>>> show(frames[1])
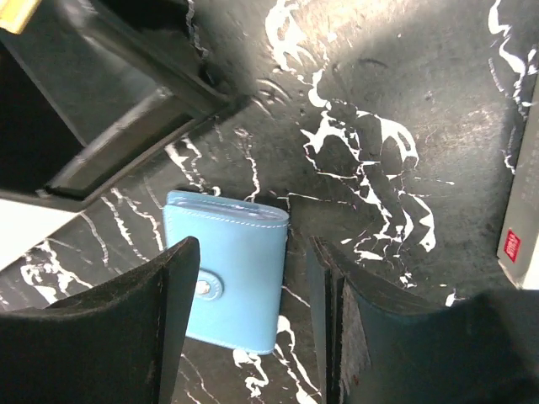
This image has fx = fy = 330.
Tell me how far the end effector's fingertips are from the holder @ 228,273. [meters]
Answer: About 0.061 metres.
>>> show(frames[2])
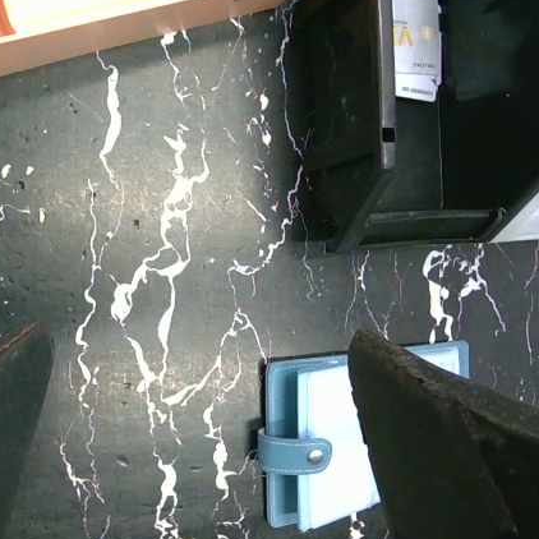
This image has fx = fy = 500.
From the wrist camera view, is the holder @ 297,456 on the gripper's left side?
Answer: No.
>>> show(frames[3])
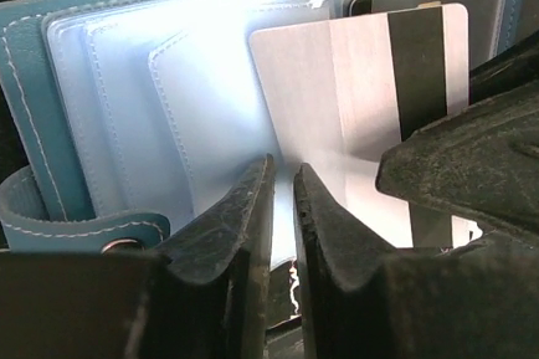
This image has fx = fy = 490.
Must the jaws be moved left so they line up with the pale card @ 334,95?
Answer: No.
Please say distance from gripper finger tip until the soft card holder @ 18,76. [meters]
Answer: About 0.077 metres.
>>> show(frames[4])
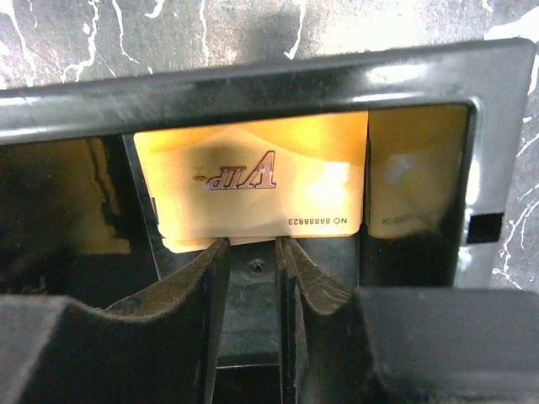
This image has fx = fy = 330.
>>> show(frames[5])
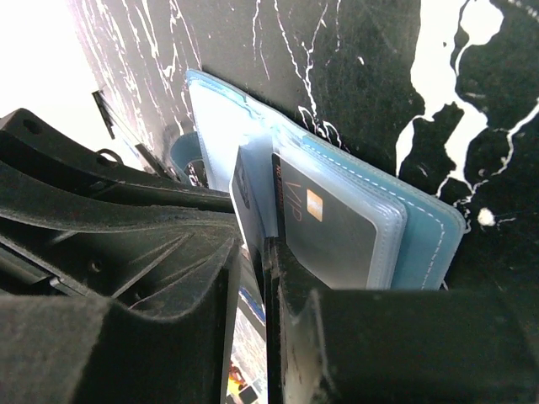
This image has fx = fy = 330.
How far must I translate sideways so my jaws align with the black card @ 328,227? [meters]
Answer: Right by 0.030 metres.
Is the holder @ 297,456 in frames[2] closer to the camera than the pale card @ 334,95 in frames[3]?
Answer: No.
